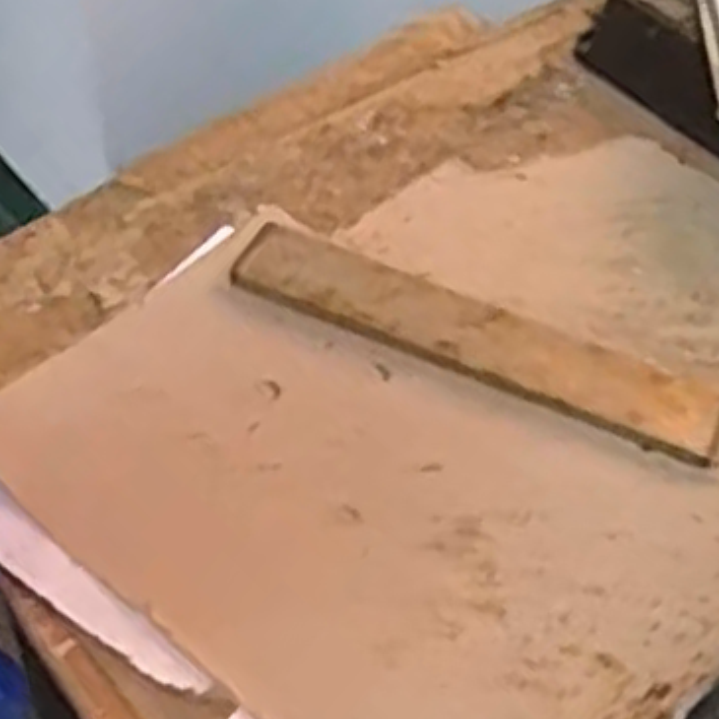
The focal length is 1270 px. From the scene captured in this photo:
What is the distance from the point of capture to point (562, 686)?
2.074 feet

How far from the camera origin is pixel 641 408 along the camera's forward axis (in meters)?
0.73

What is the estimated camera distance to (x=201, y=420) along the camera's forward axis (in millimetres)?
723

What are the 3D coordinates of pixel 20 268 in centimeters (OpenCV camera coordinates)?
(-21.0, -5.6, 77.6)

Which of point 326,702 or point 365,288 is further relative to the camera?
point 365,288

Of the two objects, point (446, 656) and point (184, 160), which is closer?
point (446, 656)

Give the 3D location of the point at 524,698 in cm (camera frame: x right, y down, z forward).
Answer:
(7.9, 16.2, 62.7)

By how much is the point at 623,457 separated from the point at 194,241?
0.984 ft

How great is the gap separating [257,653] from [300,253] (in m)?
0.27

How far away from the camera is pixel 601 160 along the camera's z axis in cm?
89.1

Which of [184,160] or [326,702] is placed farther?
[184,160]

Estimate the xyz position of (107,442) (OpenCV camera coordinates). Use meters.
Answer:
(-0.140, 0.046, 0.706)

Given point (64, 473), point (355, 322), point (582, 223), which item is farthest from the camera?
point (582, 223)

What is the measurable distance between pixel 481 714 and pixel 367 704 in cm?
5.4

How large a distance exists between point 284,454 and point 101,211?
0.22m

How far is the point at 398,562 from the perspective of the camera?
0.68m

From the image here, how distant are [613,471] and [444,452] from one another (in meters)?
0.09

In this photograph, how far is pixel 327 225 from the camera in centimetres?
84.5

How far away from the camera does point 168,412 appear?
2.376 feet

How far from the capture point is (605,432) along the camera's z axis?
0.73 metres

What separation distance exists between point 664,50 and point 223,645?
0.55 m

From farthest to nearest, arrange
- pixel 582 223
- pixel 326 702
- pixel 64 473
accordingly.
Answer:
1. pixel 582 223
2. pixel 64 473
3. pixel 326 702

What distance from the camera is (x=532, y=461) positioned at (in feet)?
2.36
